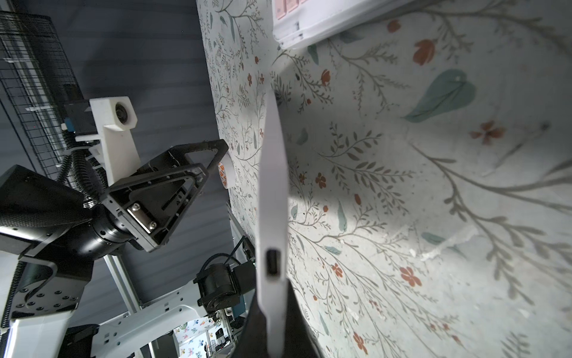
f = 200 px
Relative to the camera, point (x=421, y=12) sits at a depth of 10.4 cm.
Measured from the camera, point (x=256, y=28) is 25.6 cm away.
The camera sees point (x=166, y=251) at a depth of 69.1 cm.
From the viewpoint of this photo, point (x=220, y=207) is 74.3 cm away.
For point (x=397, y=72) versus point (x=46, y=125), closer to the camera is point (x=397, y=72).
